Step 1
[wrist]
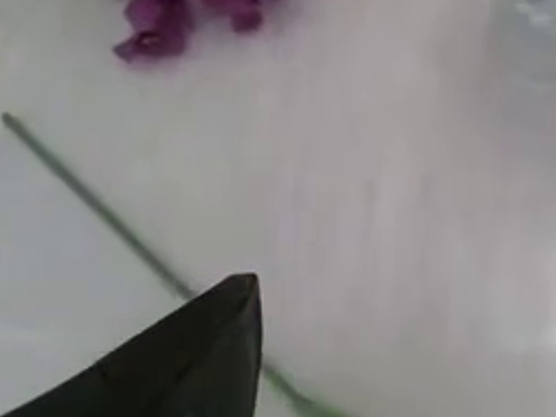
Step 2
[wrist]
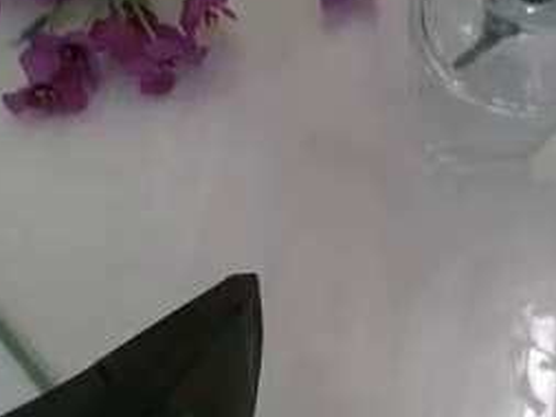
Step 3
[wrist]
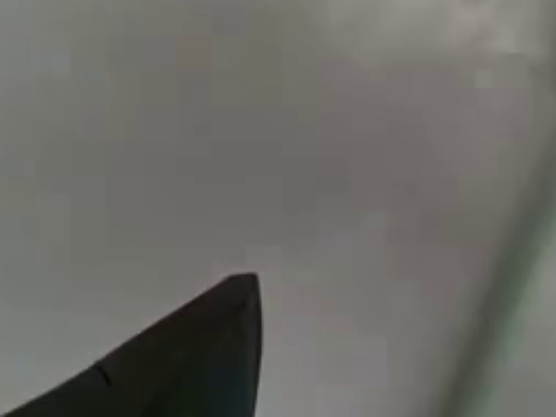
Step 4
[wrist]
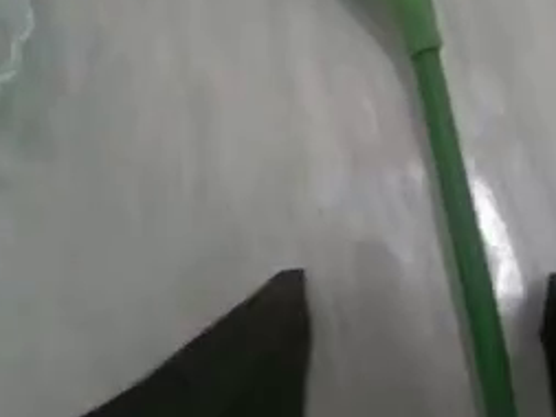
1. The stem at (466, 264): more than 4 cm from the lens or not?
yes
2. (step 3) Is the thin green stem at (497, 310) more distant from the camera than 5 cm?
yes
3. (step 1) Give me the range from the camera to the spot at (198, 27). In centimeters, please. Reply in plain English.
Depth: 33.1 cm.
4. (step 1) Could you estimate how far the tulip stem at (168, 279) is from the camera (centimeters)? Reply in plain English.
That's 31.2 cm.
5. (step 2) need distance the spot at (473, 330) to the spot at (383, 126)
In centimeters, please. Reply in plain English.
About 9.0 cm apart.
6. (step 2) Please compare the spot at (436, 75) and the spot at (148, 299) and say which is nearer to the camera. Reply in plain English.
The closer one is the spot at (436, 75).
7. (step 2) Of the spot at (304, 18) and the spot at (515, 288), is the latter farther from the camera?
no
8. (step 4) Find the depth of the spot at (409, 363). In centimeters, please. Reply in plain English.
Close to 9.2 cm.
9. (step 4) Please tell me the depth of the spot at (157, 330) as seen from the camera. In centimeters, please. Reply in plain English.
Roughly 9.4 cm from the viewpoint.
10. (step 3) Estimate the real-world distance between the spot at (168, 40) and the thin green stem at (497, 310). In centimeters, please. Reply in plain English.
roughly 7.4 cm
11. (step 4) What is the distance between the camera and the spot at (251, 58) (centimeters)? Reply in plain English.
That's 9.8 cm.
